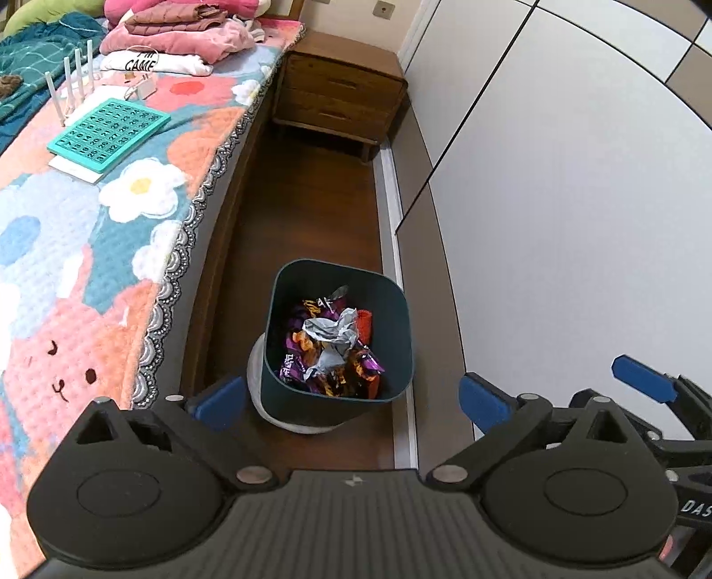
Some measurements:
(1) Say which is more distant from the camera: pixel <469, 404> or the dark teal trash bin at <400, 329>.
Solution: the dark teal trash bin at <400, 329>
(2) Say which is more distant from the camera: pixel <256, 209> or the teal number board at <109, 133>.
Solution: pixel <256, 209>
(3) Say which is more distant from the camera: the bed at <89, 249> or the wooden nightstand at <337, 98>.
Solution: the wooden nightstand
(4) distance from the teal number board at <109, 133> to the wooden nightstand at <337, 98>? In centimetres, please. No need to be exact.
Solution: roughly 91 centimetres
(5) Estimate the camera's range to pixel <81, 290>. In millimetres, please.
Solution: roughly 340 millimetres
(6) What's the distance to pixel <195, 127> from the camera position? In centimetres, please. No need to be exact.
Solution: roughly 56 centimetres
